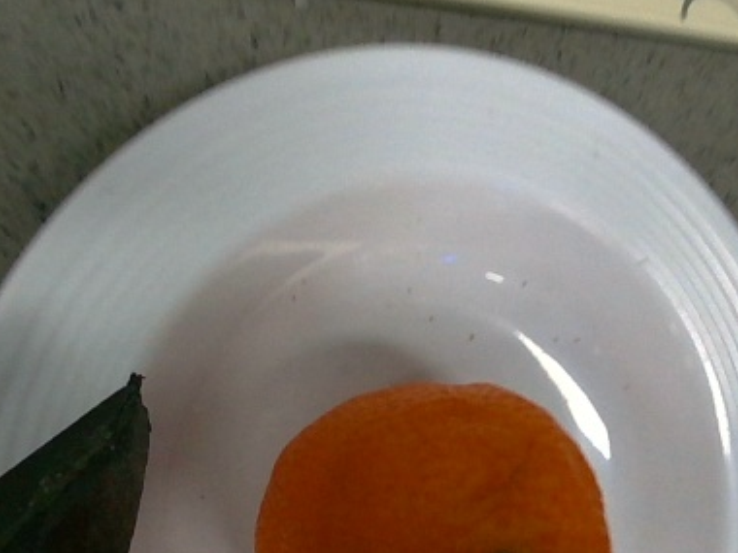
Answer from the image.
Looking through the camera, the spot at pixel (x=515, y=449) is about 0.141 metres away.
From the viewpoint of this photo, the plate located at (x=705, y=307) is 0.203 metres away.
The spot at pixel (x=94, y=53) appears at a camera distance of 0.193 metres.
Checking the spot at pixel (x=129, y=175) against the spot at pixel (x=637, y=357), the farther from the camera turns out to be the spot at pixel (x=637, y=357).
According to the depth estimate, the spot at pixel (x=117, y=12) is 0.197 metres from the camera.
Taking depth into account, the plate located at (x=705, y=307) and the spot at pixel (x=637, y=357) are 0.023 metres apart.
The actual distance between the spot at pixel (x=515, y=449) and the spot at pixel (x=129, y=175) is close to 0.094 metres.
